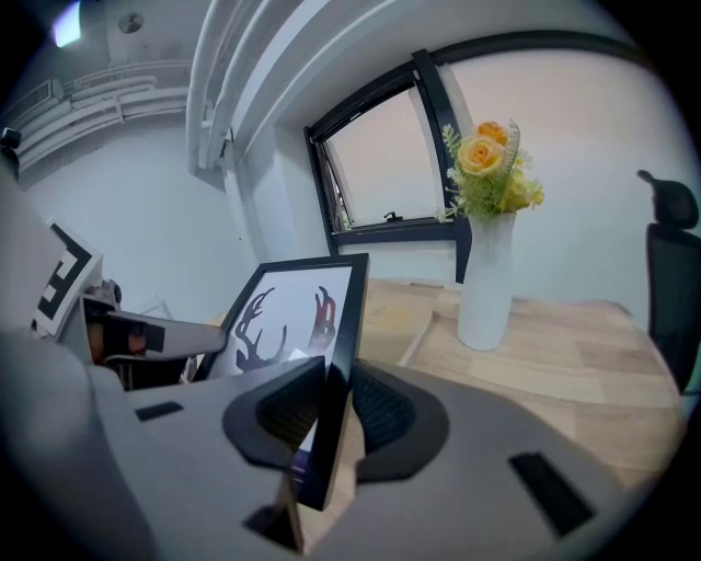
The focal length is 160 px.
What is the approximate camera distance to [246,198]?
1.379 meters

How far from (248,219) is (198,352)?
1.655 metres

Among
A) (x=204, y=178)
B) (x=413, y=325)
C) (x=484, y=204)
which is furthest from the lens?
(x=204, y=178)

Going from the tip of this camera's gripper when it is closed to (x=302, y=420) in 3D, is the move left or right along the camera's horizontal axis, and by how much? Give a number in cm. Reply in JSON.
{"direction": "left", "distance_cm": 1.8}

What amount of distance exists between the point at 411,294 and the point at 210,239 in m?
1.936

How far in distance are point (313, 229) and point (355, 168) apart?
53.1cm

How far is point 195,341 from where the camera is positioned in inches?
4.13

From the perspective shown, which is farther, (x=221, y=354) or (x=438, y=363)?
(x=438, y=363)

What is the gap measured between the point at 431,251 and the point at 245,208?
5.278 feet

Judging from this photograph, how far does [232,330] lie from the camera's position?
0.144 meters

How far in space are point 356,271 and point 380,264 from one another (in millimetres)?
991

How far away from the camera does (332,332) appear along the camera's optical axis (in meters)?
0.126

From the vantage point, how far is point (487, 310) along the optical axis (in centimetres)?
21.8

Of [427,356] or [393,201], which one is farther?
[393,201]

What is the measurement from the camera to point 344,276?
5.91 inches

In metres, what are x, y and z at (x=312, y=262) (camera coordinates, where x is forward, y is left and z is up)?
(0.168, 0.034, 0.018)

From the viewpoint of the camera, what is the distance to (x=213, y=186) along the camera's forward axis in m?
1.362

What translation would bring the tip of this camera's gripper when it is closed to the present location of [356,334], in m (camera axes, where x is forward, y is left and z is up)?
(0.013, -0.015, 0.012)

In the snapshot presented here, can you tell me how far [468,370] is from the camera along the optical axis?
0.699 ft

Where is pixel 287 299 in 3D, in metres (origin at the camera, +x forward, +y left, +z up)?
(0.151, 0.055, -0.019)

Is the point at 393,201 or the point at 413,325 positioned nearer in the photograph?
the point at 413,325

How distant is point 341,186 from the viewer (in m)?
1.188

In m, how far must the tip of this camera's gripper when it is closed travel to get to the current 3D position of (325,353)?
0.015

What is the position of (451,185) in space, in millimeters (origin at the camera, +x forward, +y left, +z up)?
(583, -455, 403)

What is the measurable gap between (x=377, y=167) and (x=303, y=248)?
0.729 meters

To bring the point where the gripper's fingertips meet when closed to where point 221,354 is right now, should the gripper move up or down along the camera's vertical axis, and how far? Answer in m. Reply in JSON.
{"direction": "down", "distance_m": 0.021}

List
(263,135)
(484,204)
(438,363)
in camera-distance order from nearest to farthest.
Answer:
(484,204) < (438,363) < (263,135)
